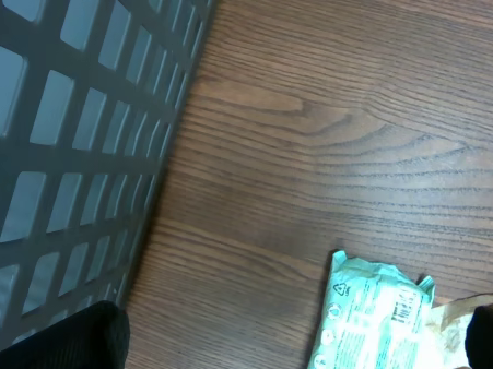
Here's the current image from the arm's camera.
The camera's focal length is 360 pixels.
Question: How far does the TCP still need to travel forward to reach the level of the teal packet? [cm] Use a full sentence.
Answer: For the fingertips to be even with the teal packet, the arm must advance 12.6 centimeters.

Question: State the up/down offset of the grey basket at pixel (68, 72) from the gripper's pointing line in the end effector's frame. [cm] Use a full sentence.
Answer: The up/down move of the end effector in its own frame that lines it up with the grey basket is 5.6 centimeters up.

Question: Left or right of the claw is the grey basket? Tell me briefly.
Answer: The grey basket is positioned to the gripper's left.

Question: Do you need to move left to be aligned with the teal packet?
Answer: no

